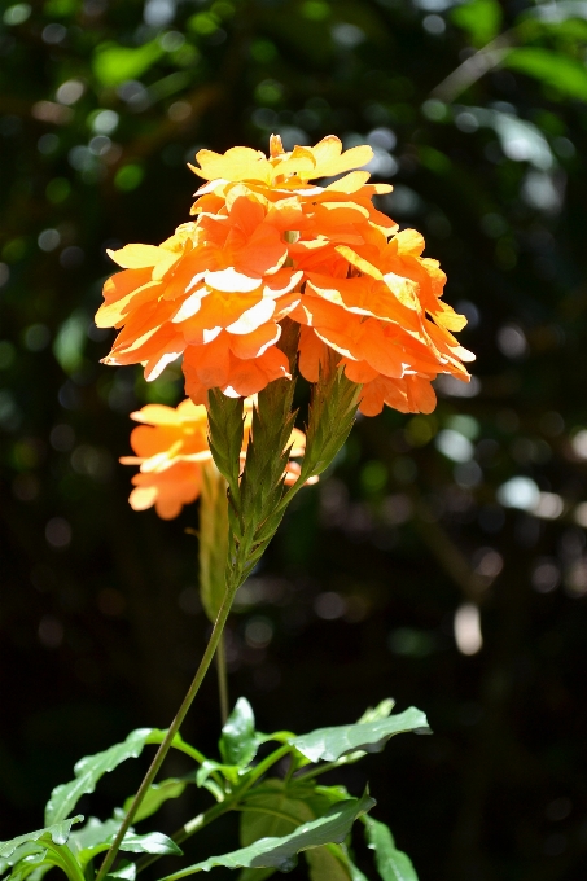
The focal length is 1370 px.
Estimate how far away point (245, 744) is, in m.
0.396
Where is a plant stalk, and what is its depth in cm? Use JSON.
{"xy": [223, 679], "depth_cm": 41.1}
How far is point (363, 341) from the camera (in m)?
0.311
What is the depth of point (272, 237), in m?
0.312
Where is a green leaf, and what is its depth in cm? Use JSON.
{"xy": [99, 768], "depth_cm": 38.8}
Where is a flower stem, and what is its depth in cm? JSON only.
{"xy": [171, 731], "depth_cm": 32.6}
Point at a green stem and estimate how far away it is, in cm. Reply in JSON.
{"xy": [218, 807], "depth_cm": 37.0}
